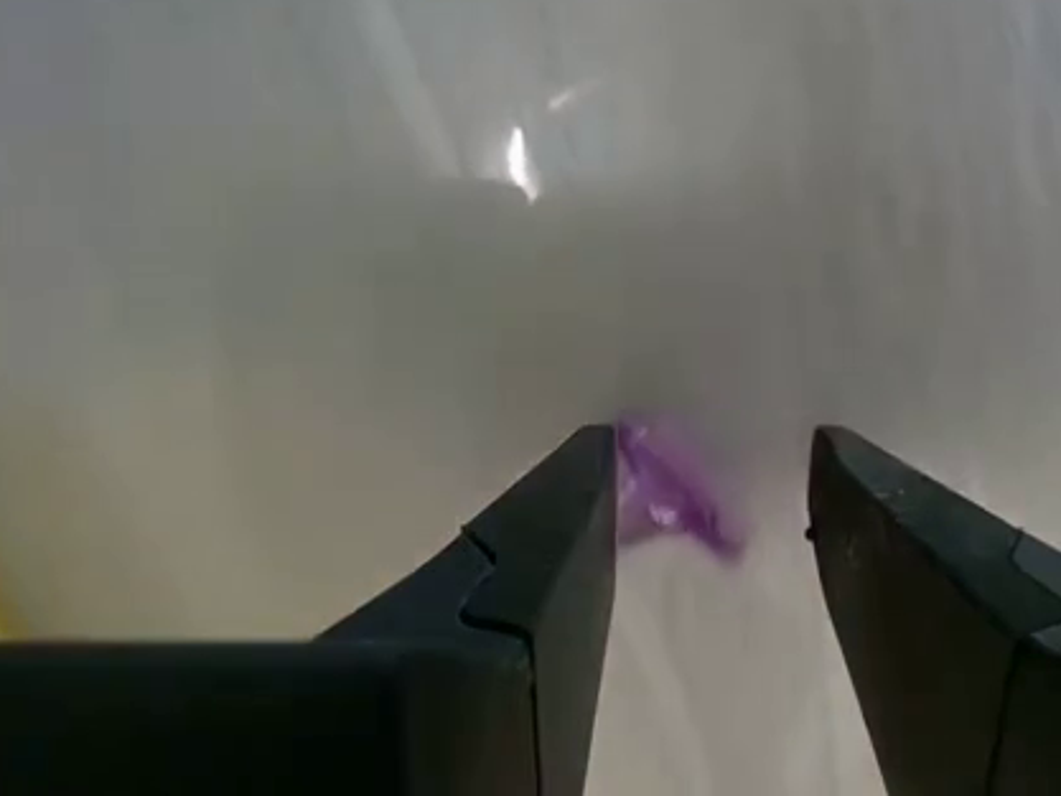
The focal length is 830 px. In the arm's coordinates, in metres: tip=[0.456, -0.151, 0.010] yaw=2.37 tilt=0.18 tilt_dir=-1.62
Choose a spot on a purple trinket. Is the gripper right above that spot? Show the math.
Purple trinket: at (672, 492)
Going straight down, the gripper lands at: (735, 455)
Offset right in the picture ≈ -0.009 m
Offset up in the picture ≈ -0.006 m
Picture right, in the arm's axes = (cos(yaw), sin(yaw)) = (cos(2.37), sin(2.37)) = (-0.717, 0.697)
Picture up, in the arm's axes = (-sin(yaw), cos(yaw)) = (-0.697, -0.717)
Move = offset right · picture right + offset up · picture up = -0.009 · (-0.717, 0.697) + (-0.006) · (-0.697, -0.717) = (0.011, -0.002) m
Target = tip + move = (0.456, -0.151) + (0.011, -0.002) = (0.467, -0.153) m
Length of the move = √(0.011² + (-0.002)²) = 0.011 m
Lined up (within 0.02 m)? 0.011 < 0.02, so yes
